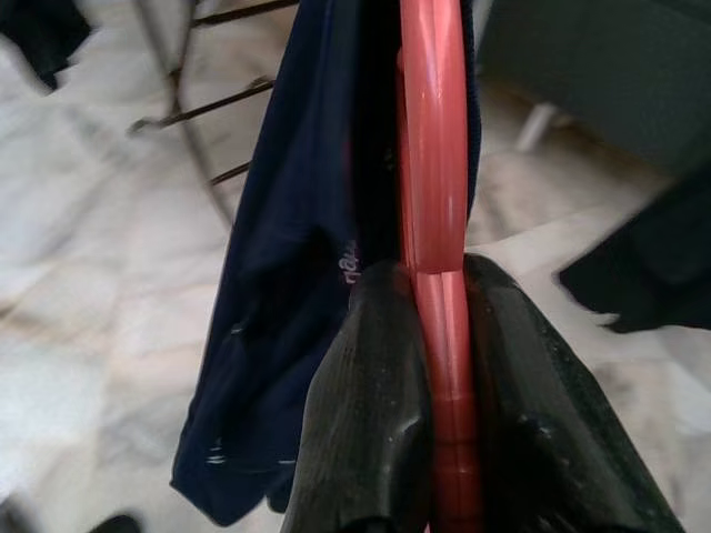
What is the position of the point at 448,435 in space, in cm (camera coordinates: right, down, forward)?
(1.3, 2.6, 6.6)

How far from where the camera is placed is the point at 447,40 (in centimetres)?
7.0

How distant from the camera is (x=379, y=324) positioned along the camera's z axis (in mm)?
67

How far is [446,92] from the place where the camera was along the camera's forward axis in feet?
0.231

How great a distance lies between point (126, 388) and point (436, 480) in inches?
35.51

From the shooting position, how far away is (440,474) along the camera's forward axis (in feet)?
0.217

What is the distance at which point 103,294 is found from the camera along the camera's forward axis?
925mm

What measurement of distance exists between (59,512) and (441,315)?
885 millimetres

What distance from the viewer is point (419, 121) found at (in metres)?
0.072

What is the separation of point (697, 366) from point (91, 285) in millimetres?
1315

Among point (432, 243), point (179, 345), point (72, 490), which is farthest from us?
point (179, 345)

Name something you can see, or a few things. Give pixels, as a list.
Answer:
- navy cloth [289,278]
- red hanger [432,168]

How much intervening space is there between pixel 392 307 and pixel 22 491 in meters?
0.917

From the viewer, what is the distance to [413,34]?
72 mm

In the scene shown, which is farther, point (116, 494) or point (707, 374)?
point (707, 374)

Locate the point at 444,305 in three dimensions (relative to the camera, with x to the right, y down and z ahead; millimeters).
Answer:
(14, 7, 71)

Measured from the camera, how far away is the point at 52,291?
91.7 centimetres
